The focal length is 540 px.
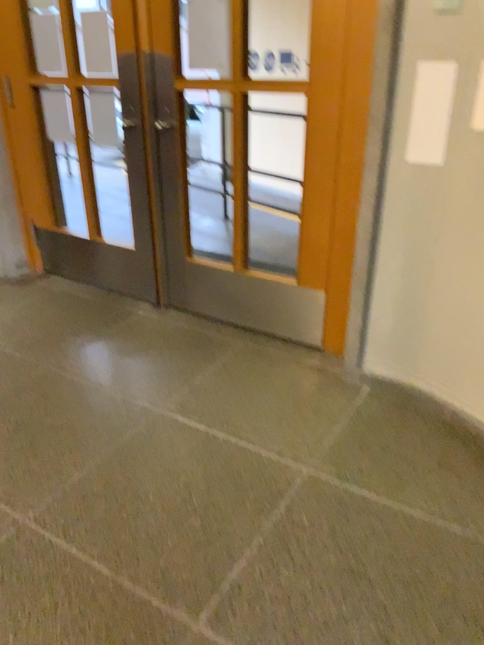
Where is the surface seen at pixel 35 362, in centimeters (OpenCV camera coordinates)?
(-98, 23, 257)

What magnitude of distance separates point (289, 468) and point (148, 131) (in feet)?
5.95

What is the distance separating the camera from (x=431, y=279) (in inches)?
81.9

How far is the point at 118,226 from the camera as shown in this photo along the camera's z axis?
4352 mm

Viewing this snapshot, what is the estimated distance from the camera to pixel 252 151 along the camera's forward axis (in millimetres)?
4020

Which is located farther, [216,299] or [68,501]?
[216,299]

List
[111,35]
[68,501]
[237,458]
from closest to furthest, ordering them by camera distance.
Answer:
[68,501] < [237,458] < [111,35]

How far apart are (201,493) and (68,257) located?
2.18m

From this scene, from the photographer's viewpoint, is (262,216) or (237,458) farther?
(262,216)

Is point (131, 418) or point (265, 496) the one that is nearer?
point (265, 496)

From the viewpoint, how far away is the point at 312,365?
252 centimetres

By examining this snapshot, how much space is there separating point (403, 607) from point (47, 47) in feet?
9.98

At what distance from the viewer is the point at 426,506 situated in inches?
69.1

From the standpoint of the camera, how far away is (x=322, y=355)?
262cm

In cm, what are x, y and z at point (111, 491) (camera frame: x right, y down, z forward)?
(-44, 60, 182)

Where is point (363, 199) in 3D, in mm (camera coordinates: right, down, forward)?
(490, -468, 2158)

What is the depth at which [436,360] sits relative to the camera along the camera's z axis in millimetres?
2168

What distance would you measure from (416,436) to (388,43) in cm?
143

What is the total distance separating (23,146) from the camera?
328 centimetres

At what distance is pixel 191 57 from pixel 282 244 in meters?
1.77

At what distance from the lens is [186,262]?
2.95 m

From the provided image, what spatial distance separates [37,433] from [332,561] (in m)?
1.21

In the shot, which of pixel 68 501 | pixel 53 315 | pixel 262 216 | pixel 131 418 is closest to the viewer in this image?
pixel 68 501
